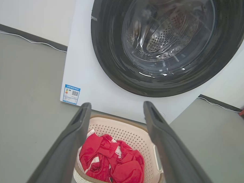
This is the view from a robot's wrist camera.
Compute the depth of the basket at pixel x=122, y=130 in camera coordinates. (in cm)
57.8
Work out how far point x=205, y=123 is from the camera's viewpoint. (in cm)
109.7
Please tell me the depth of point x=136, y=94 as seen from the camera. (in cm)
58.5
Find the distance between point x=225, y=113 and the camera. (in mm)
1443
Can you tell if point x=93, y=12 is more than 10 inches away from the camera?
yes
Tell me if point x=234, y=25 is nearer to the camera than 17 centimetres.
no
